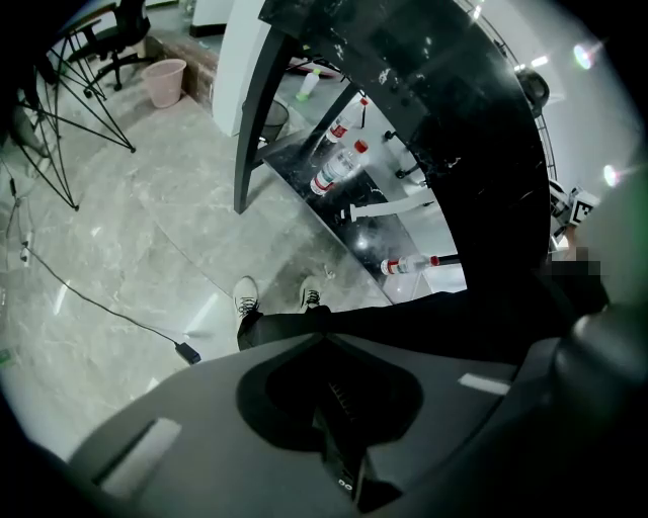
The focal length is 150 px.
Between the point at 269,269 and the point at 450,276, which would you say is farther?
the point at 450,276

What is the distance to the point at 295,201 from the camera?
0.793 meters

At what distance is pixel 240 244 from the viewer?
63.0cm

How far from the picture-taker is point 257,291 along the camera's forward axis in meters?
0.638

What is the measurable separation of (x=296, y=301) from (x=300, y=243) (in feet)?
0.976

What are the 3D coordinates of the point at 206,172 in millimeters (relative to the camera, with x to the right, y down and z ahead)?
(-563, -408, 566)

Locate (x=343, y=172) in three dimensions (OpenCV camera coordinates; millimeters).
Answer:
(50, -221, 364)

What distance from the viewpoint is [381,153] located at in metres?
0.860

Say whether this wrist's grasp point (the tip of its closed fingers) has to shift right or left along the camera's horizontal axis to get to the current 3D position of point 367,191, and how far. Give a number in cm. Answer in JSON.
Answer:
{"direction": "right", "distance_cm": 17.4}

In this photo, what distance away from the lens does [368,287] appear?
99.3 centimetres

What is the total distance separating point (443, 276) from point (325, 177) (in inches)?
48.54

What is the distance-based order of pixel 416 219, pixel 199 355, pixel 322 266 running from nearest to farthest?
pixel 199 355, pixel 322 266, pixel 416 219

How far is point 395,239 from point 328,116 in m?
0.602

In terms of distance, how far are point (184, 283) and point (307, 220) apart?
0.655m

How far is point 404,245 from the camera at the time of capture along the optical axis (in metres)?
0.702

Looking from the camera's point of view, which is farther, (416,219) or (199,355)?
(416,219)

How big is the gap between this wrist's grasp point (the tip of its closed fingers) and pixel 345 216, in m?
0.431

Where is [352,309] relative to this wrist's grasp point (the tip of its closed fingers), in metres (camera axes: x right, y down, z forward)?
(0.168, 0.263, 0.797)

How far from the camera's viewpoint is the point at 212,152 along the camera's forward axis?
581mm

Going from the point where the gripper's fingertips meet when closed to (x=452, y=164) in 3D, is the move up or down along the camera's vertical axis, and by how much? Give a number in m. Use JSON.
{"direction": "up", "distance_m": 0.156}

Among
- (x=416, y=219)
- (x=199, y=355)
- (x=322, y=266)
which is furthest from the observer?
(x=416, y=219)

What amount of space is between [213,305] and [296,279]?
1.286 feet

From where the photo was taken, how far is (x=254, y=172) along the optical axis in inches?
27.26

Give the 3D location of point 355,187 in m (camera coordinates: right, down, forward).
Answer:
(0.127, -0.283, 0.579)

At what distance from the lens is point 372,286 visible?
101.2cm

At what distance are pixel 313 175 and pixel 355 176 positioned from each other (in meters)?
0.214
